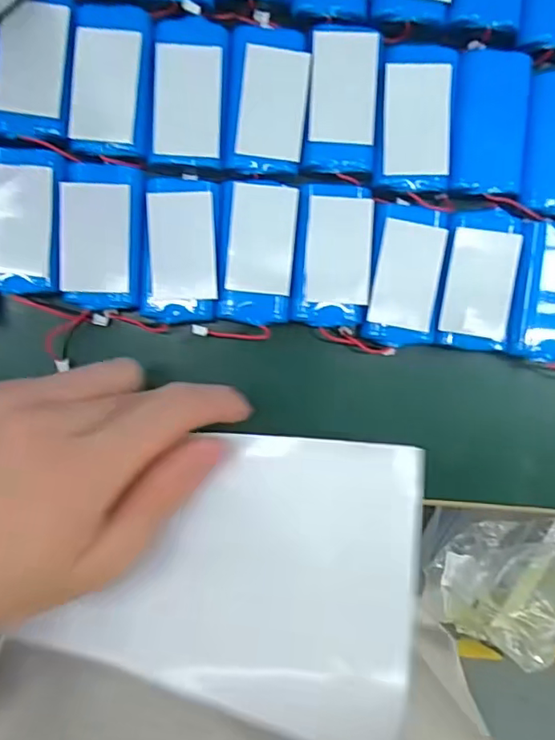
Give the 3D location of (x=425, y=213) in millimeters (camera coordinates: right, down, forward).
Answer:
(73, -78, 274)

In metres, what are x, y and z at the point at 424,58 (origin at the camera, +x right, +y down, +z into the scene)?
(0.070, -0.149, 0.265)

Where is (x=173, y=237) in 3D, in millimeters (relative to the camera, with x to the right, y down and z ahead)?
(-49, -63, 263)

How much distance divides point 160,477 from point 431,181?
18.7 cm

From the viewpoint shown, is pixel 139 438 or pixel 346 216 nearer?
pixel 139 438

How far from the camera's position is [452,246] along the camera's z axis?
27.0 cm

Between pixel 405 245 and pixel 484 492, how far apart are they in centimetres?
14.1

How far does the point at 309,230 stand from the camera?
0.269m

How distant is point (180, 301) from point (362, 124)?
12.1cm

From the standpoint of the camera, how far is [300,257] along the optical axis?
0.883 ft

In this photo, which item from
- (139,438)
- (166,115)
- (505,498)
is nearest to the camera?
(139,438)

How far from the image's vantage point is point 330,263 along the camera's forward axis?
0.270m

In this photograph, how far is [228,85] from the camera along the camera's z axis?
261 millimetres

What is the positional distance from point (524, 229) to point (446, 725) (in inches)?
10.70

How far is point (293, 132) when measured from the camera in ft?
0.865

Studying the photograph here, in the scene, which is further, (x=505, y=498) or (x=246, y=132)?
(x=505, y=498)

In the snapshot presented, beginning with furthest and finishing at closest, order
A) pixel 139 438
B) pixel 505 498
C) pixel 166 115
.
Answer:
pixel 505 498 → pixel 166 115 → pixel 139 438

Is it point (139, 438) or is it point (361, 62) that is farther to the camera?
point (361, 62)

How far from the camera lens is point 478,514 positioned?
843 mm

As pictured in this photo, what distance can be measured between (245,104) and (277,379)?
13.8 cm

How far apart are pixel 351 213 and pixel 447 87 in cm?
7.4

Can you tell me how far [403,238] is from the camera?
0.268 meters

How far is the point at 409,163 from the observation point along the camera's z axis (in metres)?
0.267
